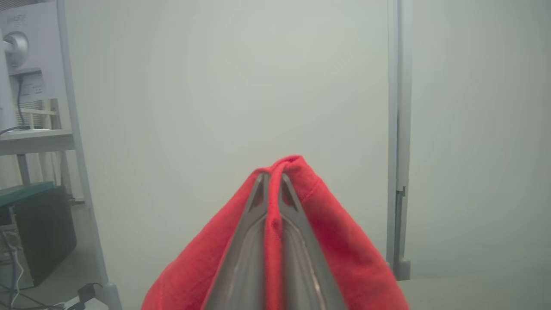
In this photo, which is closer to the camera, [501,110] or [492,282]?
[492,282]

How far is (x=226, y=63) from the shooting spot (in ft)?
2.04

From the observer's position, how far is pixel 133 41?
602 millimetres

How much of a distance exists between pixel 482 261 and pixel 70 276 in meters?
2.06

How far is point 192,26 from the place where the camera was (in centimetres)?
60.0

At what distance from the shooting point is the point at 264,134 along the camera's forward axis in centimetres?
65.9

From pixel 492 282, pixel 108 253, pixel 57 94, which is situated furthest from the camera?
pixel 108 253

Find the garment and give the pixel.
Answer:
(344, 258)

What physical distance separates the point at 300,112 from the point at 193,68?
0.35m

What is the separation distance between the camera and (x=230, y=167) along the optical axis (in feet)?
2.20

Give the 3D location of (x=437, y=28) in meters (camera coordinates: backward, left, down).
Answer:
(-0.613, -0.491, -0.413)

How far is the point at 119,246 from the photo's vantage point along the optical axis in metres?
0.69

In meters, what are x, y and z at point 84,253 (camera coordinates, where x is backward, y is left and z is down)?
(-1.452, 1.374, 0.641)

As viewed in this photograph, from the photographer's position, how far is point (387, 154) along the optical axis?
679 millimetres

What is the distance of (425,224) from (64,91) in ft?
4.10

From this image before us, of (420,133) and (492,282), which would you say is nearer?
(492,282)

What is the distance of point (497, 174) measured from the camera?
0.69 metres

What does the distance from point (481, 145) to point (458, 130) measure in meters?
0.10
